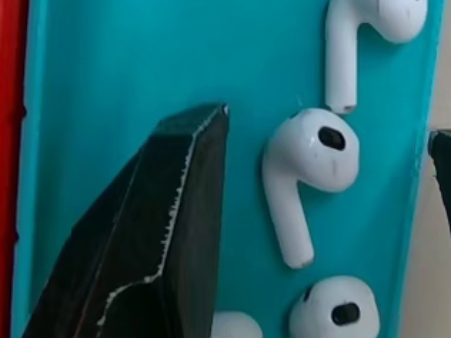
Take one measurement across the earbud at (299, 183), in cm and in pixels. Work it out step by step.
Actual span ≈ 2.4 cm
Endpoints: (275, 229), (335, 116)
Span in the image = √((335 − 275)² + (229 − 116)²) = 128 px
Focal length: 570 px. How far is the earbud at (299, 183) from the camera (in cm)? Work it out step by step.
Distance from the camera = focal length × actual span / span in the image = 570 × 2.4 / 128 = 10.7 cm
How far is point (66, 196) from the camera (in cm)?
9.4
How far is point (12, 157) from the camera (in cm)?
8.7
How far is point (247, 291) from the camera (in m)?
0.109
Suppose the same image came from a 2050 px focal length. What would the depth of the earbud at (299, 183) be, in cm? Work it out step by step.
Distance from the camera = focal length × actual span / span in the image = 2050 × 2.4 / 128 = 38.4 cm
